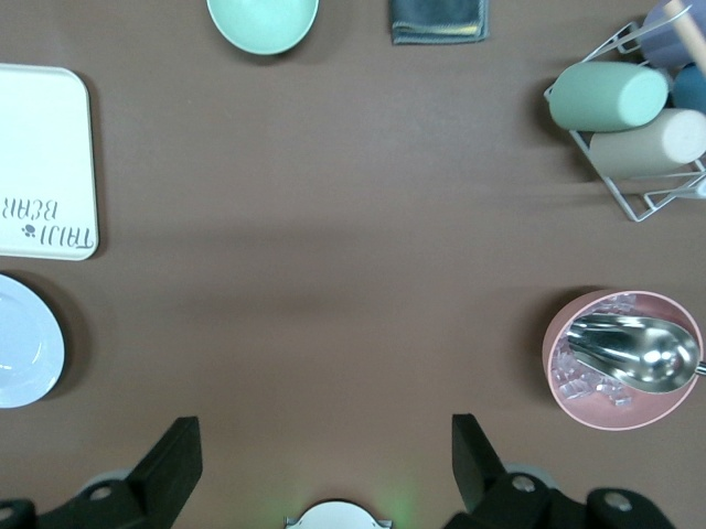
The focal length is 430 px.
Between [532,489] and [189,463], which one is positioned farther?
[189,463]

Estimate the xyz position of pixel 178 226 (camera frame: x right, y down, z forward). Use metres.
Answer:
(-0.259, -0.058, 0.621)

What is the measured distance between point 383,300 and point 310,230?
0.148m

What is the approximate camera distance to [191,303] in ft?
2.121

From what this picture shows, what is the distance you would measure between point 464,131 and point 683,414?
557 millimetres

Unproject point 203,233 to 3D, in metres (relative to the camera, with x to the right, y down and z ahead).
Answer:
(-0.222, -0.048, 0.622)

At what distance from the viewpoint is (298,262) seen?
2.056 feet

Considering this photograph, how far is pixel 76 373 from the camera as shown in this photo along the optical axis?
0.680 meters

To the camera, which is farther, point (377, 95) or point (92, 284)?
point (92, 284)

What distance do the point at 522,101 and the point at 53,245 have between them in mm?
702

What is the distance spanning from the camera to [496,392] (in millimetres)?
661

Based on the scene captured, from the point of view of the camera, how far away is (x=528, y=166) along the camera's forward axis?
0.586 meters

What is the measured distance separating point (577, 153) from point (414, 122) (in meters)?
0.227

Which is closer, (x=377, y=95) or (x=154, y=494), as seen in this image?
(x=154, y=494)

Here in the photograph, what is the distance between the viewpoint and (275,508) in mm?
719

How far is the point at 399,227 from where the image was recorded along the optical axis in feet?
2.001

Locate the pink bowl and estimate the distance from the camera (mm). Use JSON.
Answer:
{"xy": [618, 411], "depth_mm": 592}

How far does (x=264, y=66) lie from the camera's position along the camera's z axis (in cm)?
56.9
